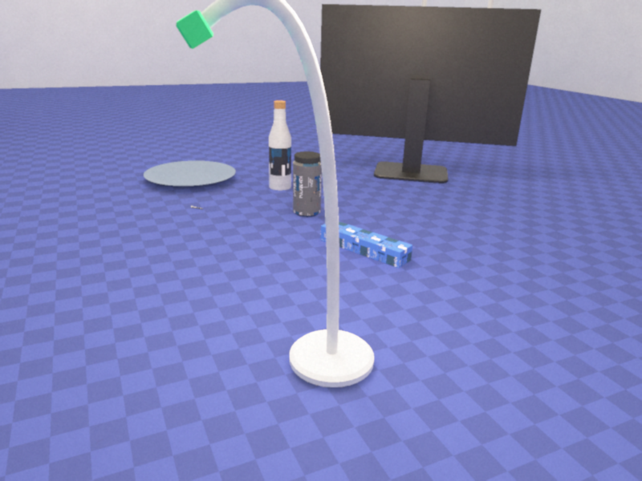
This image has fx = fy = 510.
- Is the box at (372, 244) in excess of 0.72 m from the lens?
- Yep
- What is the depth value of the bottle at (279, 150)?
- About 1.34 m from the camera.
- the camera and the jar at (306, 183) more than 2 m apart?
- Nope
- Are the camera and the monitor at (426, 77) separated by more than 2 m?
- Nope
